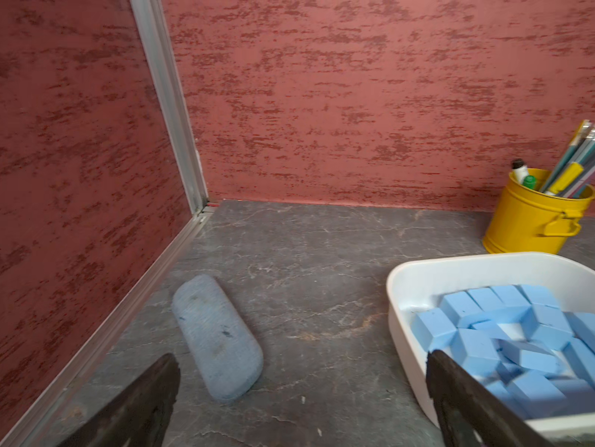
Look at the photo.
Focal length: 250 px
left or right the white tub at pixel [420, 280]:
right
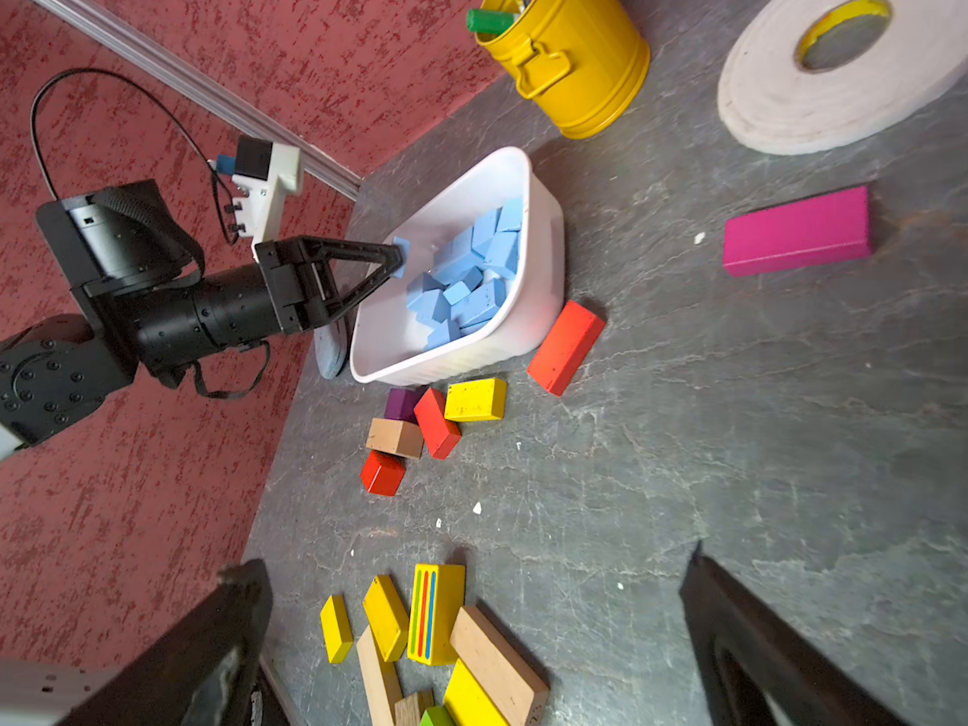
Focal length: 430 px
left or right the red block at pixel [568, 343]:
right
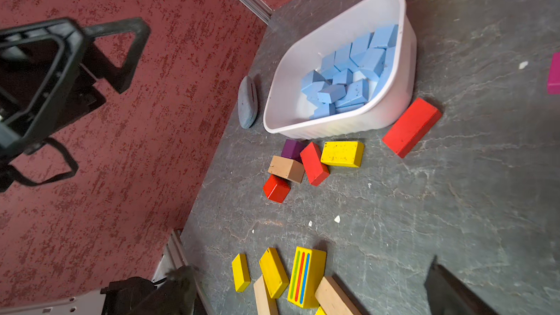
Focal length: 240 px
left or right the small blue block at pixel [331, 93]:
right
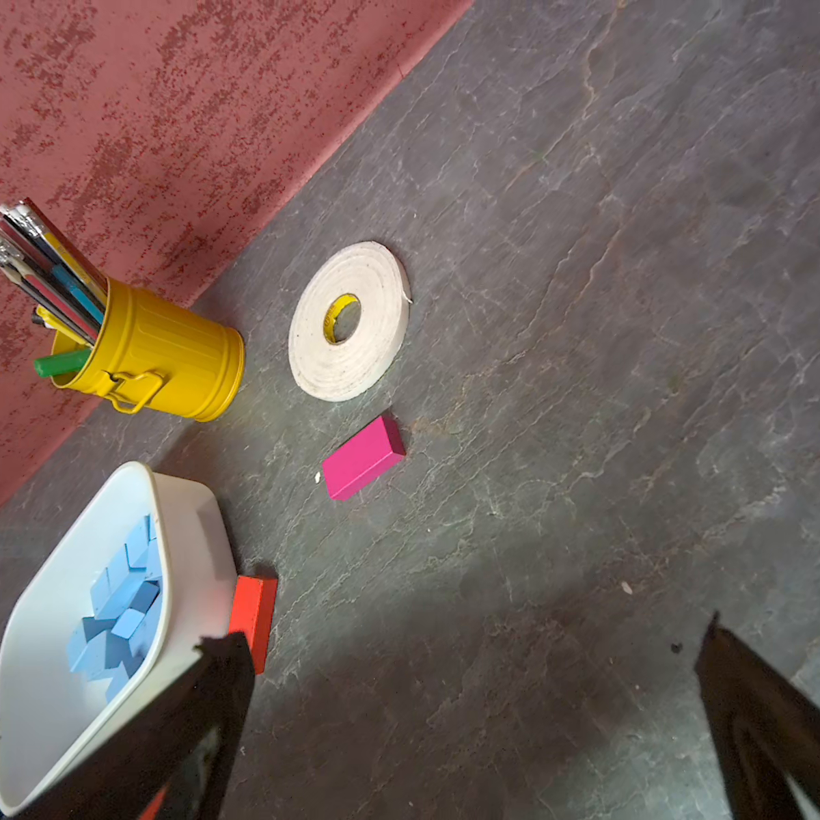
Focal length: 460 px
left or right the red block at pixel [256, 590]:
left
